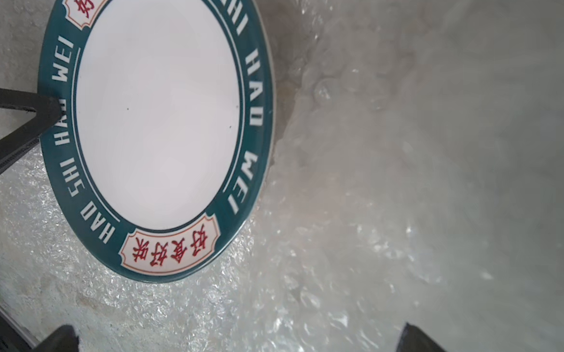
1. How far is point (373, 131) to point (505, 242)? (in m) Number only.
0.061
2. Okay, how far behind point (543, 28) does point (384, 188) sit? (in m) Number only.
0.035
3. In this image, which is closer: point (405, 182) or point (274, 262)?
point (405, 182)
